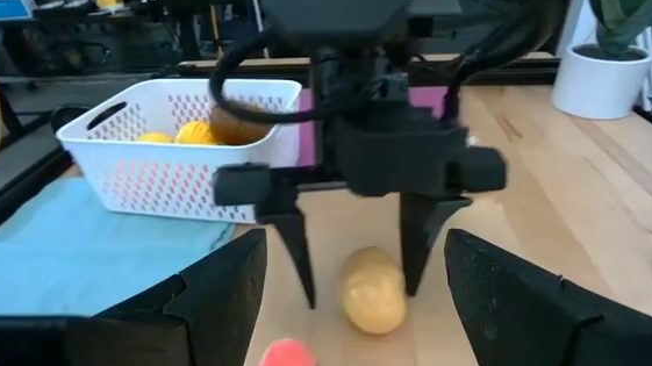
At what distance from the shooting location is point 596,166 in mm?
393

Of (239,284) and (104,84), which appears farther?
(104,84)

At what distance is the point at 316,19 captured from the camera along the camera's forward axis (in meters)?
0.156

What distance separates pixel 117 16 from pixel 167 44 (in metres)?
1.816

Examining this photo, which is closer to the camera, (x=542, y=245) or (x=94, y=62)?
(x=542, y=245)

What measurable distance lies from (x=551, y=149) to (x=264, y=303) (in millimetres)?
362

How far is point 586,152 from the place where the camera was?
0.416 metres

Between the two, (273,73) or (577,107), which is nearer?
(577,107)

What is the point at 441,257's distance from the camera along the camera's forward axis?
0.296 meters

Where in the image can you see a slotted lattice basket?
[176, 143]

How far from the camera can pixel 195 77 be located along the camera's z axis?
25.50 inches

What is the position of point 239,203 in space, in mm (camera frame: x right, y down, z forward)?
(-47, 11, 207)

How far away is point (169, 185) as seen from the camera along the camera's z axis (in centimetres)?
31.7

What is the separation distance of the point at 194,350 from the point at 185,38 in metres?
2.321

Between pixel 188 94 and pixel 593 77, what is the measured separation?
48.8 cm

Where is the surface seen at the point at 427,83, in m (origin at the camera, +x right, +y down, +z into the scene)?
(0.160, -0.158, 0.596)

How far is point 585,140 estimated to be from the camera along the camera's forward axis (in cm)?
44.0

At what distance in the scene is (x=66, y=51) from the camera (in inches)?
129.53
